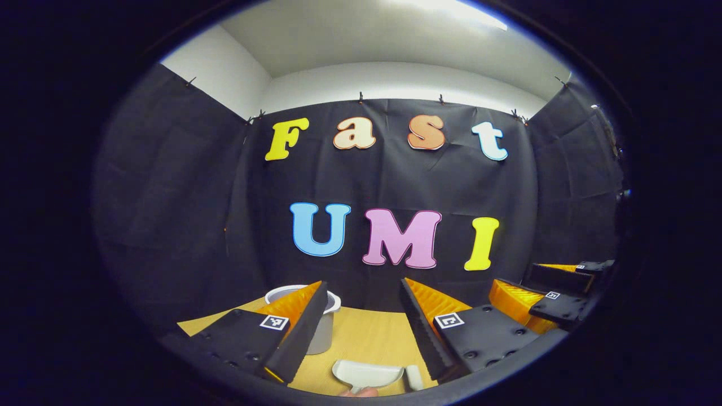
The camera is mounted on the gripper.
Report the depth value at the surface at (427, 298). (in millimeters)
100 mm
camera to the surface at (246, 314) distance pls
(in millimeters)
63 mm
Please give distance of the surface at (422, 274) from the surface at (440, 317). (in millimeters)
565 mm
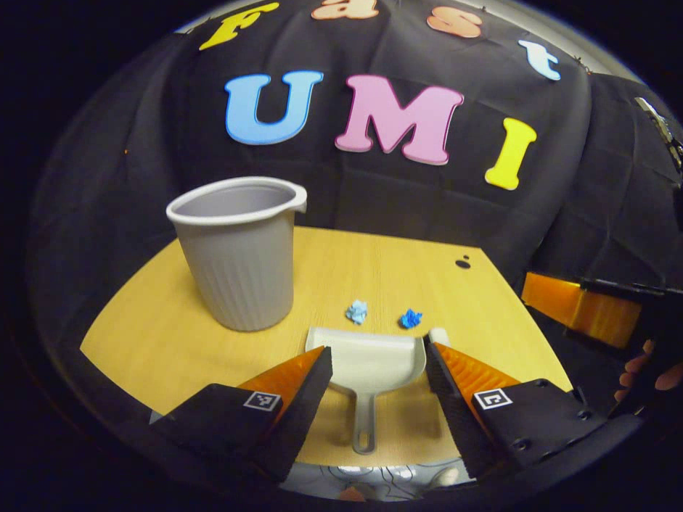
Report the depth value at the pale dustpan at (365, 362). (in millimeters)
352 mm
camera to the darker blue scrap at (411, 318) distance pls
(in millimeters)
442 mm
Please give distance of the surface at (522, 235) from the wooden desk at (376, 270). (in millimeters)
682 mm
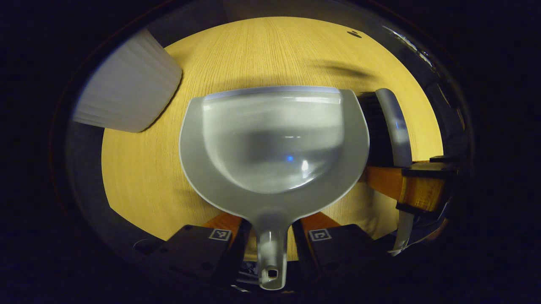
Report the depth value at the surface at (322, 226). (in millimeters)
84 mm
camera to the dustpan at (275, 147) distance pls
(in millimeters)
136 mm
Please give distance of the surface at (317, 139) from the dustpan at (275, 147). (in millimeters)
46 mm
